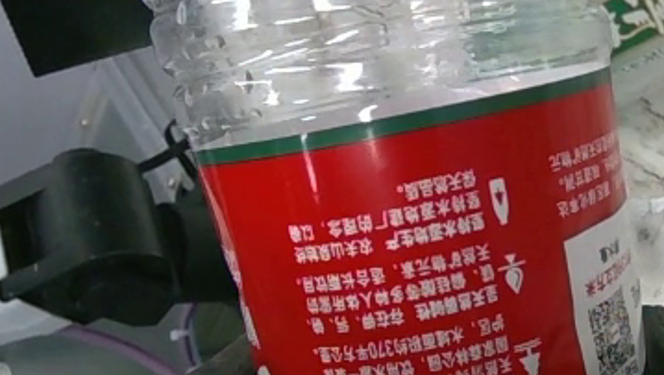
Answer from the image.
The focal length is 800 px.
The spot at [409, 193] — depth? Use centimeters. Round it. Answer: 8 cm
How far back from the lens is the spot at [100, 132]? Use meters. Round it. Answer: 0.74 m
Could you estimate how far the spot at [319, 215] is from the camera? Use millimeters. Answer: 89 mm
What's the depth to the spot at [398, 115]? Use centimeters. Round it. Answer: 8 cm
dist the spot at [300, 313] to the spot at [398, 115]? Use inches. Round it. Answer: 1 in
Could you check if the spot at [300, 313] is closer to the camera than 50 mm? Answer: nope
